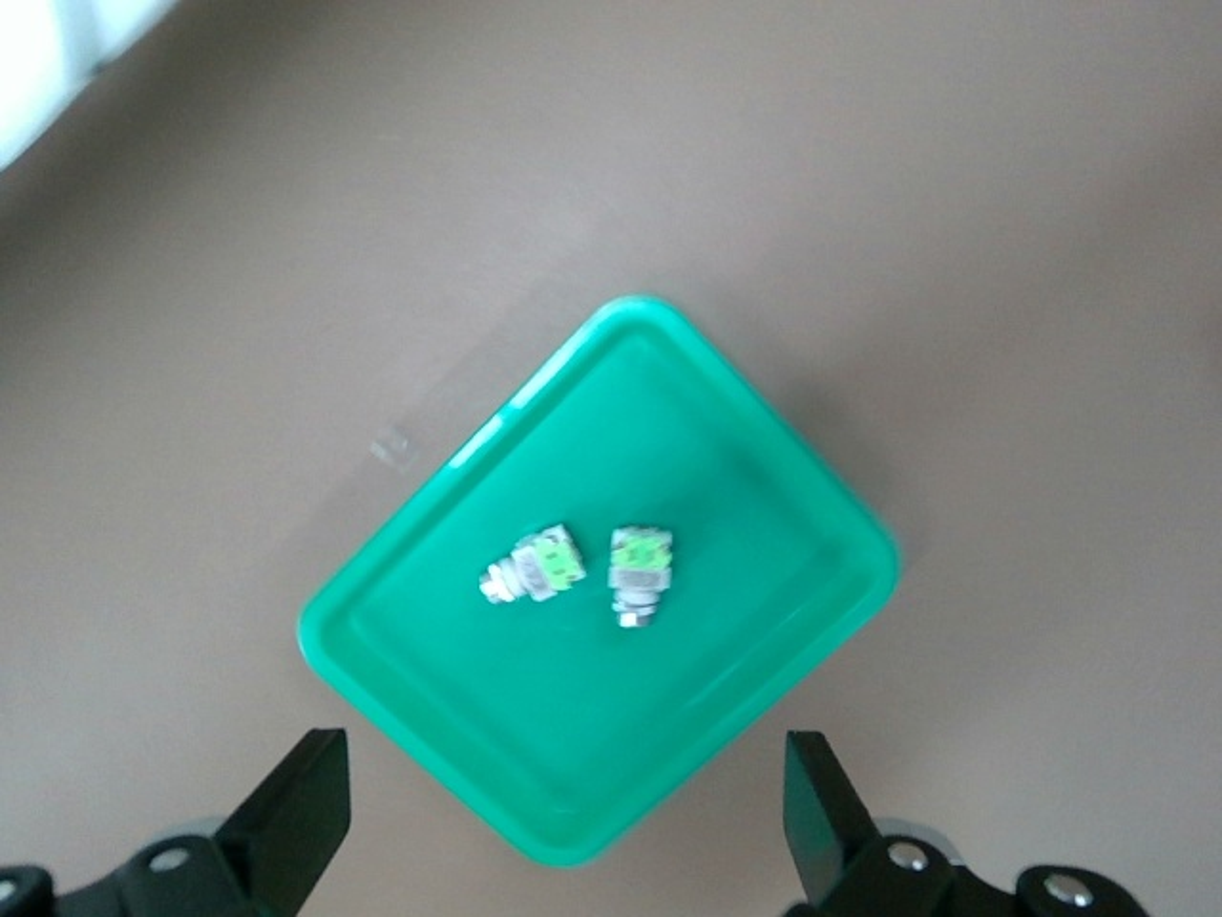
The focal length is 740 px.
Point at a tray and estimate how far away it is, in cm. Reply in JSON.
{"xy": [766, 480], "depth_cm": 48.7}
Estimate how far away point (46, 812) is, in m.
0.556
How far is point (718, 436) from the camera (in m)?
0.483
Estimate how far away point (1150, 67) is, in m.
0.452
